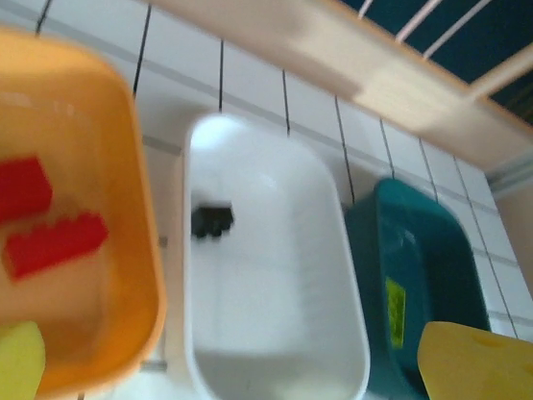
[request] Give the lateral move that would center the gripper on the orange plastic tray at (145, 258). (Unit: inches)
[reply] left 2.1 inches
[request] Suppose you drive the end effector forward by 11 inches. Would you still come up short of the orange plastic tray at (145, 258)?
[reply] no
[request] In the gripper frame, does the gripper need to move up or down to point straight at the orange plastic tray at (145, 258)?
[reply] down
